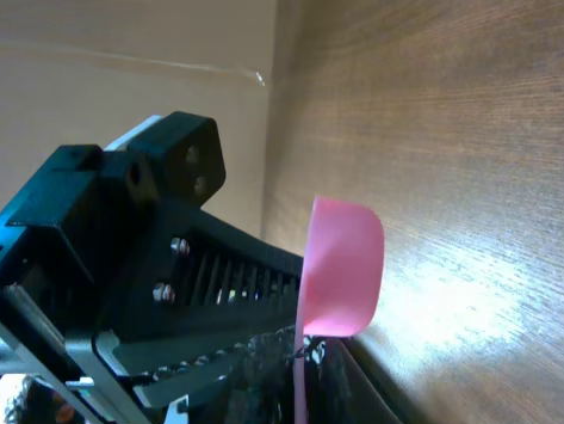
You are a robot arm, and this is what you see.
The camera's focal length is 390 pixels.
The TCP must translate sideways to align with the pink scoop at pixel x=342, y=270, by 11 mm to the right.
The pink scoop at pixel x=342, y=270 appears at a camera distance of 105 mm.
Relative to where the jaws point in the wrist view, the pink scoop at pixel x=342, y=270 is 14 mm up.
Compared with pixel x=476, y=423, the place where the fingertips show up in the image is higher.
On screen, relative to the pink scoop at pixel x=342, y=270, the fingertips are lower.
